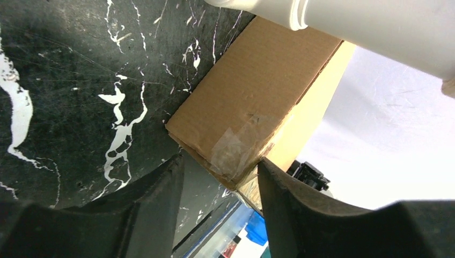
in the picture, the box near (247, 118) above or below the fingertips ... above
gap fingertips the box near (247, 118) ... 3.1 cm
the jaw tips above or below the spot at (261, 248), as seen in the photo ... above
